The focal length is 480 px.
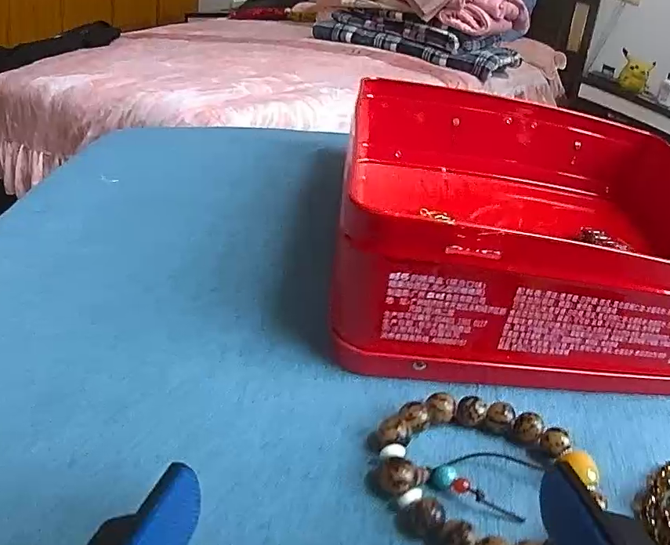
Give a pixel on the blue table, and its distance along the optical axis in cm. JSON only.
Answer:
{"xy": [133, 317], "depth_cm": 19.9}

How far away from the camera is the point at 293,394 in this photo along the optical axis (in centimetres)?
16.8

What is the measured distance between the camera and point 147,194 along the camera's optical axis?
30.3cm

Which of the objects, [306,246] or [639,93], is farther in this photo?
[639,93]

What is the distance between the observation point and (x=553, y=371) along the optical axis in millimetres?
169

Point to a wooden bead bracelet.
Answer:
(450,485)

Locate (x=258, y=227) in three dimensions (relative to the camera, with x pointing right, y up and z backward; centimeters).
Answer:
(-4.3, 2.6, -26.9)

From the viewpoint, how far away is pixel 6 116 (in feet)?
3.360

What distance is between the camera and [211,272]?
229 millimetres

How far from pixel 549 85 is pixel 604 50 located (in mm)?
487

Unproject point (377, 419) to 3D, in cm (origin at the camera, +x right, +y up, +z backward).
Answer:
(1.4, -5.1, -16.1)

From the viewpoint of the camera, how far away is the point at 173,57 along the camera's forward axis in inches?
40.93

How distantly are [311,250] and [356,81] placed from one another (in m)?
0.734

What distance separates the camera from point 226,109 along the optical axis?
2.096 ft

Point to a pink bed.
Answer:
(211, 74)

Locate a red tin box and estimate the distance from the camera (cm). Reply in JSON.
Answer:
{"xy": [564, 317], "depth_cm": 15.5}

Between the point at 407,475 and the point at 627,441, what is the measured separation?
0.095 m

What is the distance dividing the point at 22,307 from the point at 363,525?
0.189 m

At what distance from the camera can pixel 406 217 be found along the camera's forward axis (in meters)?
0.141

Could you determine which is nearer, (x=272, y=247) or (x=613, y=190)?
(x=272, y=247)

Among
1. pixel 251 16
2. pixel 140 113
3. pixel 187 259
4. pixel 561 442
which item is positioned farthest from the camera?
pixel 251 16
